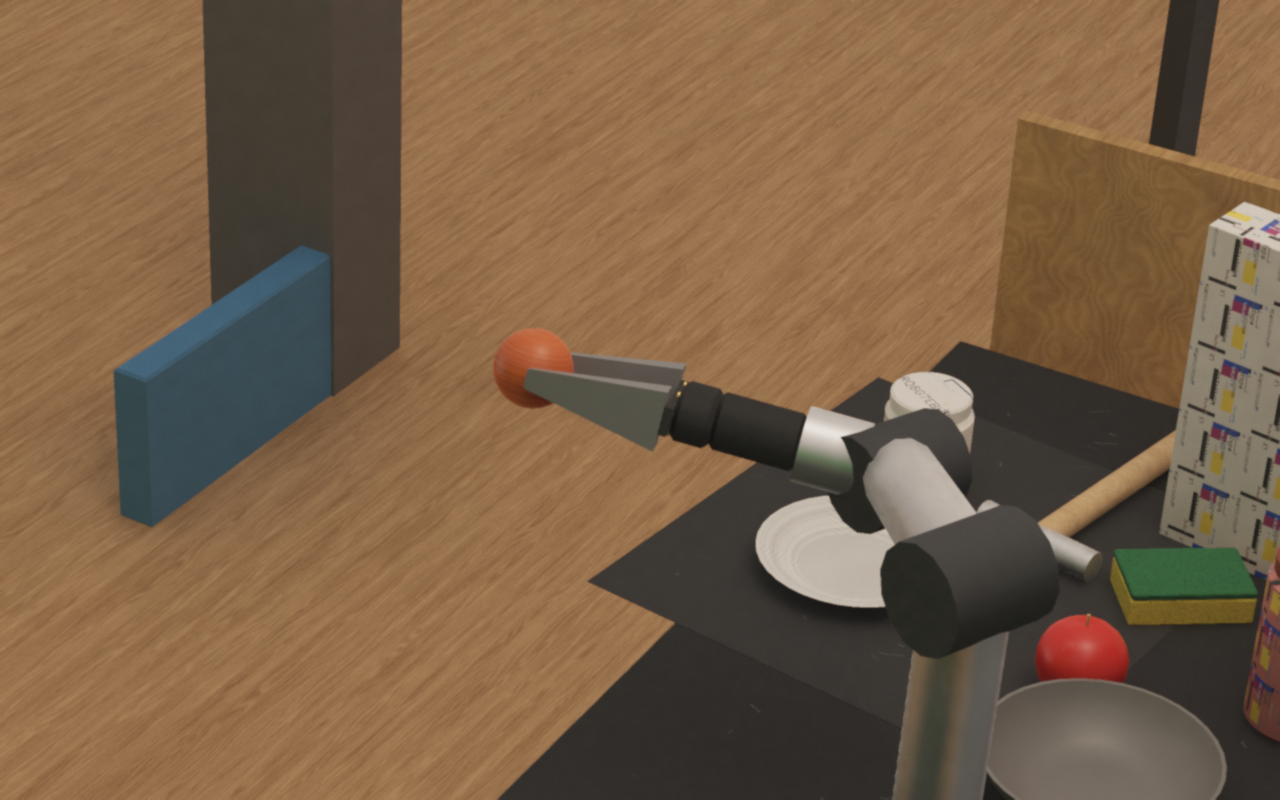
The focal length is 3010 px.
The spot at (618,404) lies at roughly 2.08 meters from the camera.
In the comparison between the spot at (365,532) and the ball at (526,357), the closer to the camera is the ball at (526,357).
Along the camera's viewing axis, the sponge at (1183,586) is 2.40 meters out.
Ranking the spot at (363,111) and the spot at (1066,753) by depth, the farther comes out as the spot at (363,111).
